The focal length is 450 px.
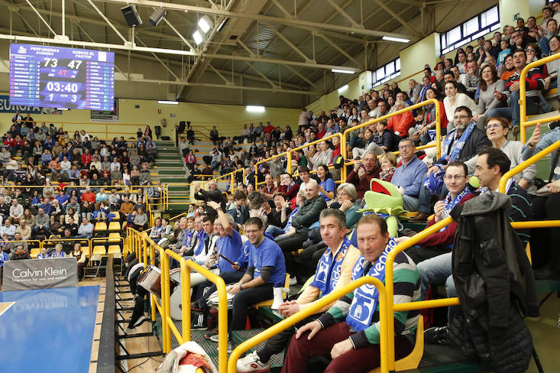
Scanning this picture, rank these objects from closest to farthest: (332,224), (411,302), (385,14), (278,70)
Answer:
(411,302), (332,224), (385,14), (278,70)

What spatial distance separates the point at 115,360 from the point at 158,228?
7669 millimetres

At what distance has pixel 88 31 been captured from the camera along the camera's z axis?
20.4 m

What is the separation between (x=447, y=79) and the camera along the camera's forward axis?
6.91 metres

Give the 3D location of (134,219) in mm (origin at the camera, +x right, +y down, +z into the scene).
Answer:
(-4851, 1116, 15313)

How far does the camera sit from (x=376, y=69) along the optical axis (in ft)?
59.9

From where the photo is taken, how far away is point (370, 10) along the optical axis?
50.5 feet

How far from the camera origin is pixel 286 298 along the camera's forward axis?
3.94 meters

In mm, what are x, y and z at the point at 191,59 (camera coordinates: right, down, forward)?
(-4102, -5896, 21508)

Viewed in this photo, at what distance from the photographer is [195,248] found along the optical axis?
285 inches

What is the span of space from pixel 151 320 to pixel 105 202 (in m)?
10.6

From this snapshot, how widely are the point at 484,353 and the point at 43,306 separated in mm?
9735

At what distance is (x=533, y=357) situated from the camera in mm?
3211

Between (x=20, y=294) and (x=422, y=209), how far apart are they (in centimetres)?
1072

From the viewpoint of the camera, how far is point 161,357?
564 cm

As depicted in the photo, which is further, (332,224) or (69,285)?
(69,285)

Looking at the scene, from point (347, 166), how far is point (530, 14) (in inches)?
275

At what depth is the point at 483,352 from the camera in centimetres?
246

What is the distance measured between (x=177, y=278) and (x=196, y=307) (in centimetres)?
35

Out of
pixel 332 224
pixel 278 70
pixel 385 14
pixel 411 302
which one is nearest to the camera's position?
pixel 411 302

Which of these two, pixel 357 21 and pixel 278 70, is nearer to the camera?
pixel 357 21

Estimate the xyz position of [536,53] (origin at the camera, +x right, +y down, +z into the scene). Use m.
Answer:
(3.95, -2.05, 6.89)

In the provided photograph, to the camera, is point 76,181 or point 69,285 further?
point 76,181
